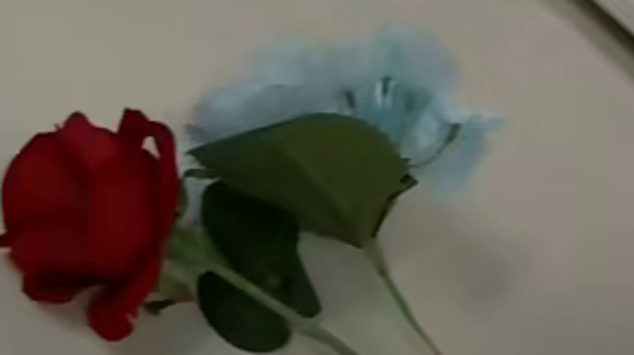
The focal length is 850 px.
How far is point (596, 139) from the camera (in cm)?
63.7
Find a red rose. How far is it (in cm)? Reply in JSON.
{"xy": [74, 208], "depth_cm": 32.4}
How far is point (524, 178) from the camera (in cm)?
56.4
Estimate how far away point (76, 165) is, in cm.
32.3
